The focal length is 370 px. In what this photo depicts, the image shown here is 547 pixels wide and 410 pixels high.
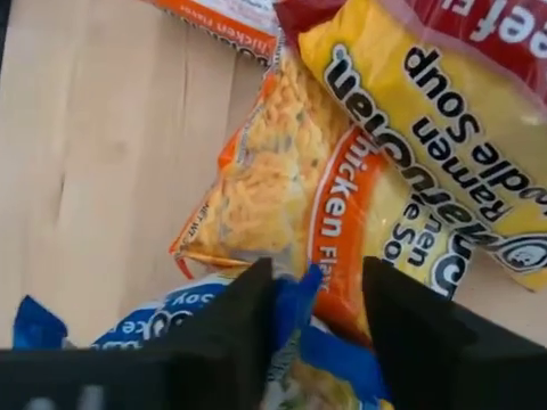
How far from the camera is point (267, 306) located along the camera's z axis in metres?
0.088

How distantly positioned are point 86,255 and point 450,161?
0.195m

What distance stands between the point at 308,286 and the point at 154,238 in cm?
13.1

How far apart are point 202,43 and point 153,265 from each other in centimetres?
12.1

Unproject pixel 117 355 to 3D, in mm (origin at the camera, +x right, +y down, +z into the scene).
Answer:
(-14, 14, 35)

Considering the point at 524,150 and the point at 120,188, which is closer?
the point at 524,150

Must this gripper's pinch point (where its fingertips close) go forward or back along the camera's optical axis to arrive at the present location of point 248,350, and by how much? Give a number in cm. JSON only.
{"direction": "back", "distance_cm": 3.9}

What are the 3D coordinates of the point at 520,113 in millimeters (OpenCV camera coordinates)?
(57, -21, 82)

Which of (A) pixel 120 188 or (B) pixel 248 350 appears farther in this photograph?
(A) pixel 120 188

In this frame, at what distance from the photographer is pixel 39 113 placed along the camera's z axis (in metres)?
0.222

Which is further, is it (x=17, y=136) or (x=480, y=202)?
(x=17, y=136)

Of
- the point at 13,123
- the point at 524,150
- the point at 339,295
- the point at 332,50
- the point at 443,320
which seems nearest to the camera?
the point at 443,320

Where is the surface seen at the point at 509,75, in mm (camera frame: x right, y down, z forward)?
(54, -29, 81)

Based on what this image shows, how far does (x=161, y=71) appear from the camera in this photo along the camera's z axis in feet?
0.663

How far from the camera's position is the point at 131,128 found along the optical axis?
20.6 cm

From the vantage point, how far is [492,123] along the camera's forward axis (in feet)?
0.285

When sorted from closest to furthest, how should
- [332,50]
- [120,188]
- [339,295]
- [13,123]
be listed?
[332,50], [339,295], [120,188], [13,123]

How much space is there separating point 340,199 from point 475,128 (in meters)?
0.051

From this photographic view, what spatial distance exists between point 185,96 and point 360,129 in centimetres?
11.0

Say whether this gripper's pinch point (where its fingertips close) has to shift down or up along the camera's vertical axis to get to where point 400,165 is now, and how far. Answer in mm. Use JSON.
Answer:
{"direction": "up", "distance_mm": 32}

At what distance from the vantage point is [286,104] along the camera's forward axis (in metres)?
0.134

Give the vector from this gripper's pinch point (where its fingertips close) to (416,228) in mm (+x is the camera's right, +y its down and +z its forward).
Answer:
(37, -11, 22)

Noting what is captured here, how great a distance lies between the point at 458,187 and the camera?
10.4 cm

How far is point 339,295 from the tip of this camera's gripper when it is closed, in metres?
0.032

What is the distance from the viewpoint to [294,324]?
0.294 ft

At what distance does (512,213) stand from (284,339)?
0.072 meters

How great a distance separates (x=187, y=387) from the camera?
0.133 ft
